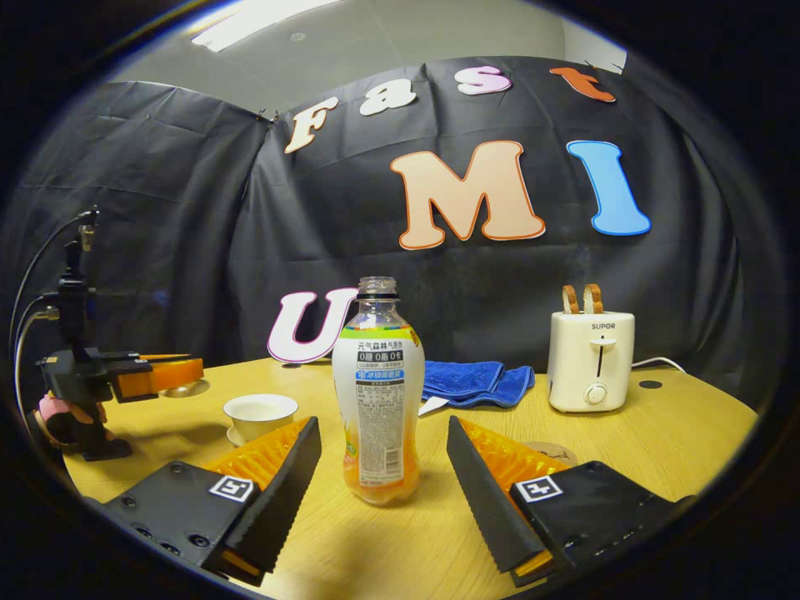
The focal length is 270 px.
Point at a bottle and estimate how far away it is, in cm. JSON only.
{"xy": [379, 357], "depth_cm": 16.9}
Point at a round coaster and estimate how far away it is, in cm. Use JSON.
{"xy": [553, 451], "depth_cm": 23.7}
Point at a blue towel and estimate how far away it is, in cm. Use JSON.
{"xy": [461, 384], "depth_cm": 51.2}
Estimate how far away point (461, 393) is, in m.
0.449
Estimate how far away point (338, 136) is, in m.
0.872
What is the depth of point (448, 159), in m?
0.702
